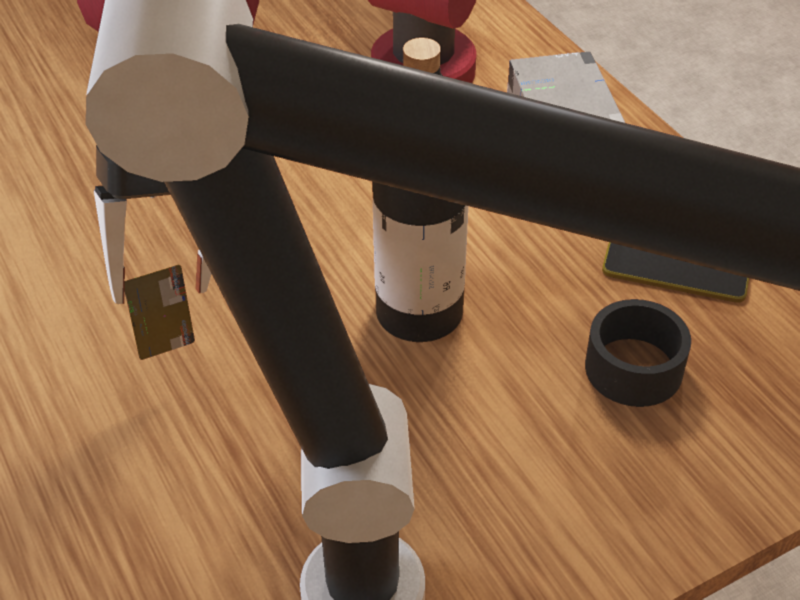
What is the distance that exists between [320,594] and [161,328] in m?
0.297

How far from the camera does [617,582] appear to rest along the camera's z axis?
98.3 cm

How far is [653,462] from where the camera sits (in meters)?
1.066

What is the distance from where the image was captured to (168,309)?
1.080 meters

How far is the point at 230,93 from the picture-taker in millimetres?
551

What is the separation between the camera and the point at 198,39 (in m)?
0.549

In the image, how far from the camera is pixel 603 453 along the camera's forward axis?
3.522 ft

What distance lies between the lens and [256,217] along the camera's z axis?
2.064 feet

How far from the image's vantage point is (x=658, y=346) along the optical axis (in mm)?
1158

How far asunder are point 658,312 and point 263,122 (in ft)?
2.137

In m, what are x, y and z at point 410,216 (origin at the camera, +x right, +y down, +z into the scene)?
(0.009, -0.073, 1.048)

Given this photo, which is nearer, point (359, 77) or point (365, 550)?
point (359, 77)

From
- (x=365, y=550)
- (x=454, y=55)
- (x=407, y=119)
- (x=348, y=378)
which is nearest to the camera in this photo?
(x=407, y=119)

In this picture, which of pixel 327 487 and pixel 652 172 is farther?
pixel 327 487

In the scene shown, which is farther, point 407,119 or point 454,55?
point 454,55

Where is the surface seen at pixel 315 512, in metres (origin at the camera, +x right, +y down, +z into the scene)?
(-0.057, 0.143, 0.803)

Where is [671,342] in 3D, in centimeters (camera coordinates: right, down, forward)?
(25.9, 4.0, 113.6)

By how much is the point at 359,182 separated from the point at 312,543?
467 mm

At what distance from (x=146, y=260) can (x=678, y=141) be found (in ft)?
2.575

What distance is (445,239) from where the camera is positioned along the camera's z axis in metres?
1.075

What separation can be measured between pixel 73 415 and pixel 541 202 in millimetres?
671

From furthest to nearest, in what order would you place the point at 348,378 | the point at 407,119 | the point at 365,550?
the point at 365,550 > the point at 348,378 > the point at 407,119

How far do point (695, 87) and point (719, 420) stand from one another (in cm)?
186.7
